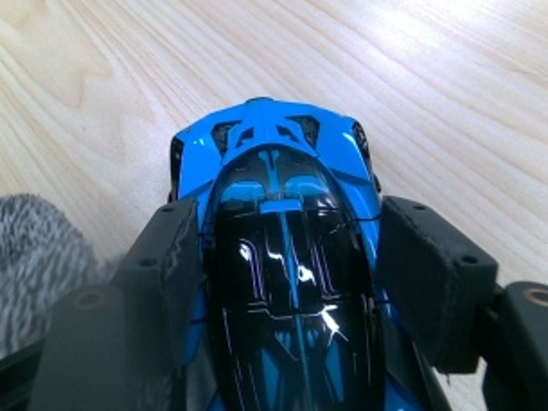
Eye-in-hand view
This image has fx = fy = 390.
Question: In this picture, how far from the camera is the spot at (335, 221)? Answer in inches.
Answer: The camera is 3.6 inches from the spot at (335, 221).

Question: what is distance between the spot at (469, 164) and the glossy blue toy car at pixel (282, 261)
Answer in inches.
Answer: Straight line: 4.2 inches.

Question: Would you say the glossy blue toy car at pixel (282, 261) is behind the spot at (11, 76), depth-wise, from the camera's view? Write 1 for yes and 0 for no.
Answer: 0

